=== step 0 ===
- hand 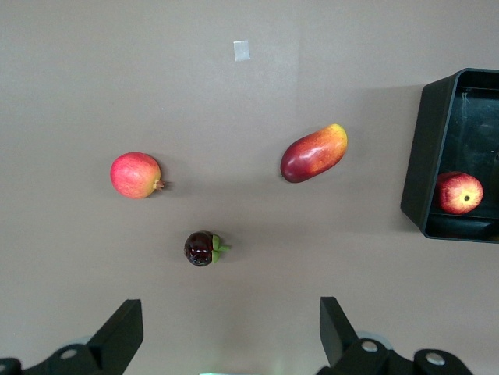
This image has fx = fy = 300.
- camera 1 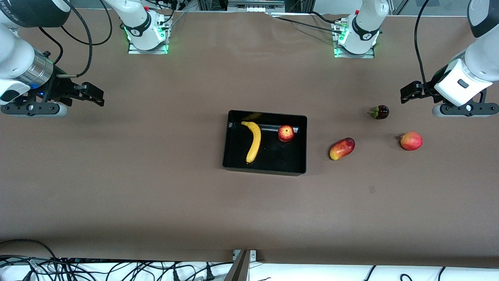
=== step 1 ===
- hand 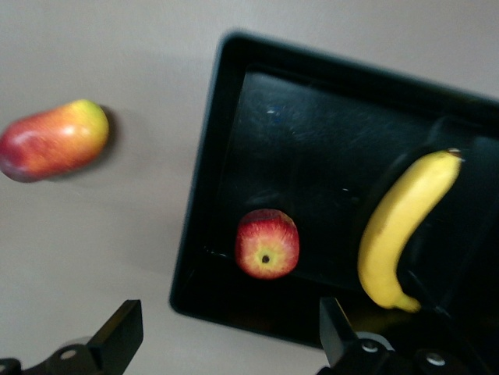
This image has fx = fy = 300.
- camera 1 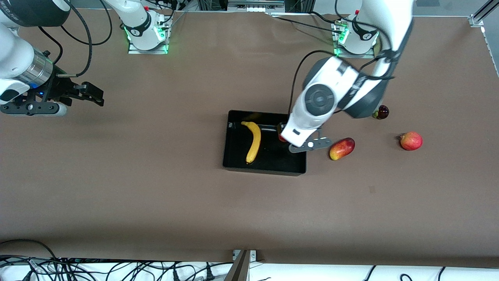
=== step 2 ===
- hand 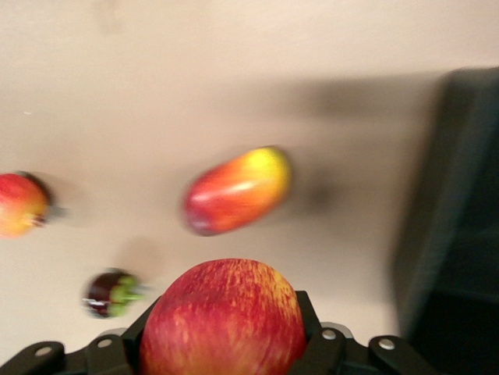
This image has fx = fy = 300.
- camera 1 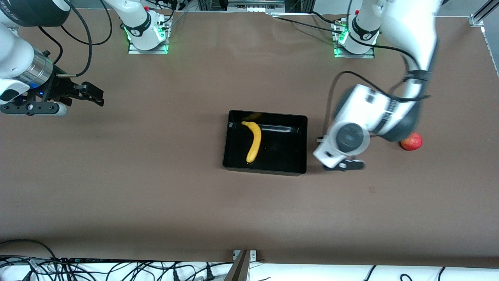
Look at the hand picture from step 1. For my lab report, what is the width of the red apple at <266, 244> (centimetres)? 6.3cm.
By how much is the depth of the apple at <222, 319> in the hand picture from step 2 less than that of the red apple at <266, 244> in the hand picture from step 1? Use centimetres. 18.6cm.
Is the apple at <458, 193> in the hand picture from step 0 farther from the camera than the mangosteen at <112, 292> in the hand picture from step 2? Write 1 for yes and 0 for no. 1
